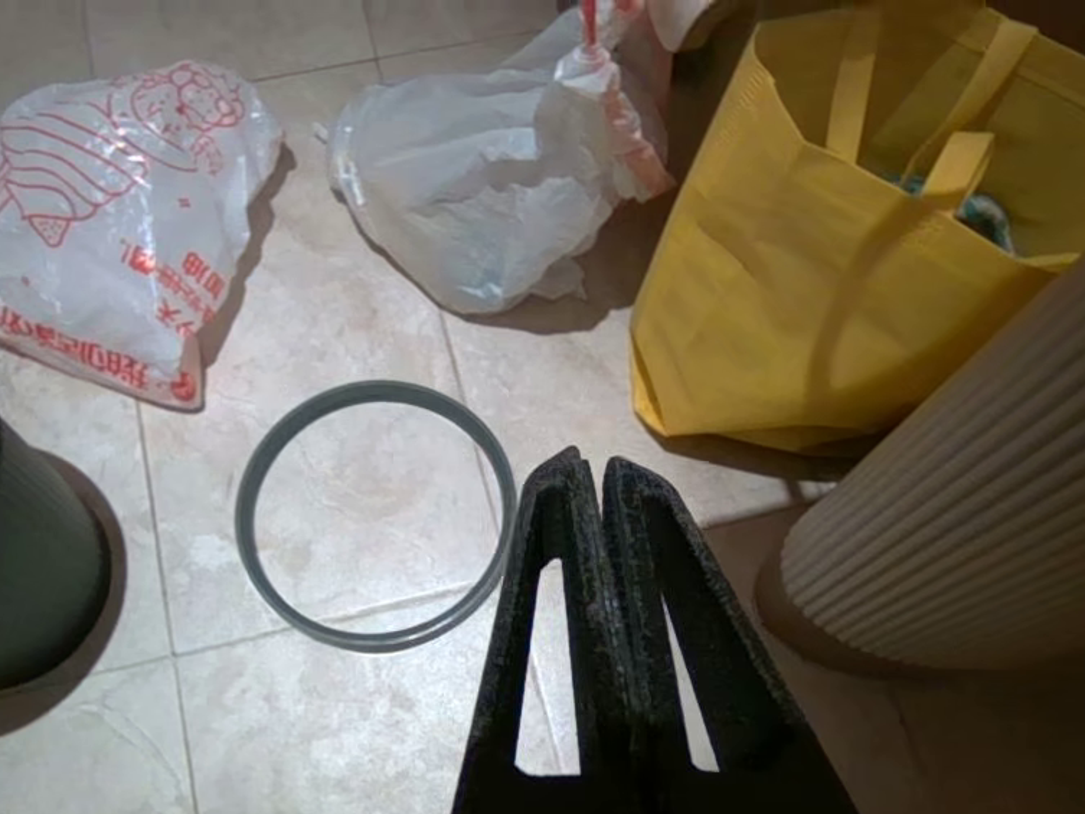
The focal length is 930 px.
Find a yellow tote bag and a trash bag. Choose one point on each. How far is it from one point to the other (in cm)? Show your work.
Yellow tote bag: pixel (829, 293), depth ≈ 64.7 cm
Trash bag: pixel (489, 163), depth ≈ 77.0 cm
Difference across the image ≈ 27.9 cm
Depth difference = 77.0 − 64.7 = 12.3 cm
Distance = √(difference across the image² + depth difference²) = √(27.9² + 12.3²) = 30.5 cm
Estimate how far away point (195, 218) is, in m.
0.828
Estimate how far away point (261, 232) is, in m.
0.947
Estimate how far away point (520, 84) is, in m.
0.773
